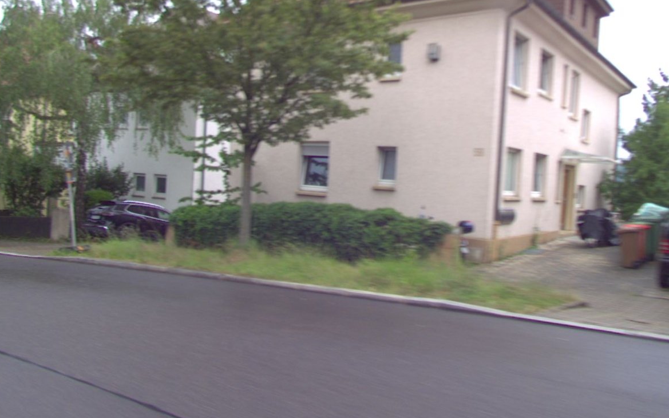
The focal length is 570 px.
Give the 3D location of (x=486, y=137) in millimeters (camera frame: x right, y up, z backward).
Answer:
(3761, 1726, -13806)

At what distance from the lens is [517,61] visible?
50.1 feet

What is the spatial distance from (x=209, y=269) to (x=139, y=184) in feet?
60.9

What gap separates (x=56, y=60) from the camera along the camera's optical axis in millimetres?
17859

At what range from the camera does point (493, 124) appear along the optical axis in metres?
13.7

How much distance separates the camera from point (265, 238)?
1548 centimetres

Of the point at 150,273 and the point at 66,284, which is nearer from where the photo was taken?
the point at 66,284

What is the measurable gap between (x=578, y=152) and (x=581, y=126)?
176 cm

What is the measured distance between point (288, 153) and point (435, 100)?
533 centimetres

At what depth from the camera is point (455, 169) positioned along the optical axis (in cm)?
1435

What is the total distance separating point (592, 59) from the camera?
1907cm

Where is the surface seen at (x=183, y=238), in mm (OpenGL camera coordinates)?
(-4516, -853, -17588)

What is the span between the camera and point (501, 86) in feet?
45.4

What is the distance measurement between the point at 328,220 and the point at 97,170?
13.9m

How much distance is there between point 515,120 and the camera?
14756 mm

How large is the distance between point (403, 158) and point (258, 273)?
261 inches

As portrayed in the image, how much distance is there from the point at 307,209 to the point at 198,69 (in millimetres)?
5258

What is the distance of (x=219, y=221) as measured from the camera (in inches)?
648

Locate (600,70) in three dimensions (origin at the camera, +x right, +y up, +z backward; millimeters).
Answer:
(9836, 4965, -20351)

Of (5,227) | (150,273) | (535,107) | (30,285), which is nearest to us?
(30,285)

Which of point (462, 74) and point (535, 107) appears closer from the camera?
point (462, 74)

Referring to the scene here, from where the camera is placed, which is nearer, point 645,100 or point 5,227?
point 5,227

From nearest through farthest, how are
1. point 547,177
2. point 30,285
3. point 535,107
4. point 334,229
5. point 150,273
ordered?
point 30,285
point 150,273
point 334,229
point 535,107
point 547,177
